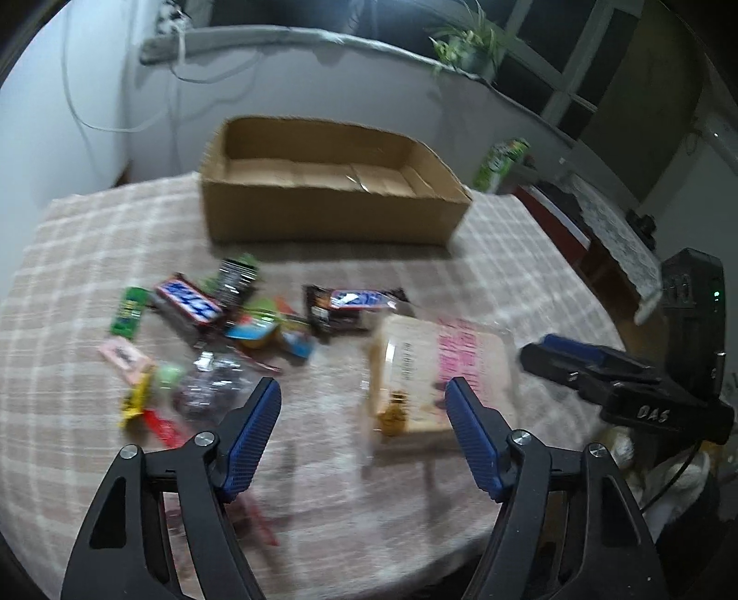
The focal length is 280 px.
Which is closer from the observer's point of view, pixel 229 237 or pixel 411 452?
pixel 411 452

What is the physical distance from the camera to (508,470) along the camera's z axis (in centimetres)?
6.2

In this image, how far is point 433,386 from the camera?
0.498ft

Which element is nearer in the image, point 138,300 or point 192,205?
point 138,300

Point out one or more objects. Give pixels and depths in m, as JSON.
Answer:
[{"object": "shallow cardboard box", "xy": [323, 221], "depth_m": 0.232}, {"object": "pink packet", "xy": [122, 356], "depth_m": 0.138}, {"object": "dark chocolate bar", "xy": [353, 302], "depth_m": 0.202}, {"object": "yellow sweet", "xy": [136, 399], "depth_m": 0.114}, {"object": "worktop", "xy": [485, 258], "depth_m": 0.322}, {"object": "green packet", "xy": [129, 311], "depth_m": 0.158}]

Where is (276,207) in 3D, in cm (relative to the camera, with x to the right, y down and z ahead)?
(-6.8, -7.8, 20.4)

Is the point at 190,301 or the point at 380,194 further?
the point at 380,194

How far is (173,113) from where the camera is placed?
0.444 meters

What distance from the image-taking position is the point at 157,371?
0.144m

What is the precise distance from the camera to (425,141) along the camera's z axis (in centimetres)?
75.2

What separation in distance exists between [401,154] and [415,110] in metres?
0.454

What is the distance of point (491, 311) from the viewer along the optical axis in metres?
0.268

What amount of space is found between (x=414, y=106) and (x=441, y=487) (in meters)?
0.840

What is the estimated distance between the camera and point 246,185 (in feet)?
0.586

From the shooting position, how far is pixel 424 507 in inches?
5.57

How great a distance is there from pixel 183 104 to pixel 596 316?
0.944 metres

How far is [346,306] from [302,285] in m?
0.047

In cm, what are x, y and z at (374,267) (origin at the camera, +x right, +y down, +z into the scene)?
(1.0, -3.6, 25.7)
